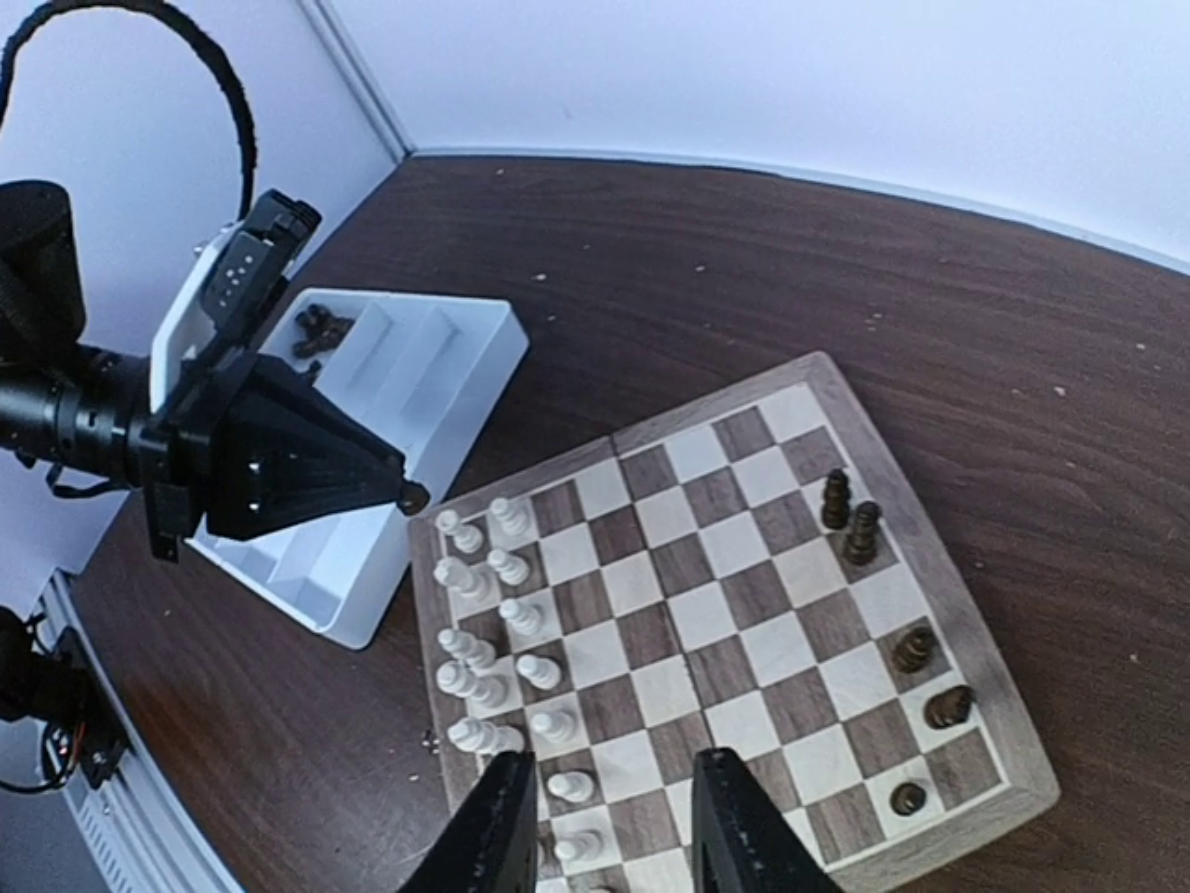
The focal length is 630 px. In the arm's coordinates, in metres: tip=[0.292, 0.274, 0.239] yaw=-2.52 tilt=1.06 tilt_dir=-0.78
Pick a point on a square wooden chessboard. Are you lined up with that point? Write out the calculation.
Square wooden chessboard: at (713, 618)
Spot straight below the gripper: (752, 810)
Gap right in the picture ≈ -0.008 m
Gap up in the picture ≈ 0.097 m
Picture right, in the arm's axes = (cos(yaw), sin(yaw)) = (cos(-2.52), sin(-2.52)) = (-0.813, -0.582)
Picture up, in the arm's axes = (-sin(yaw), cos(yaw)) = (0.582, -0.813)
Move = gap right · picture right + gap up · picture up = -0.008 · (-0.813, -0.582) + 0.097 · (0.582, -0.813) = (0.063, -0.074) m
Goal = tip + move = (0.292, 0.274) + (0.063, -0.074) = (0.355, 0.200) m
Length of the move = √(0.063² + (-0.074)²) = 0.097 m
Lined up (within 0.02 m)? 0.097 ≥ 0.02, so no
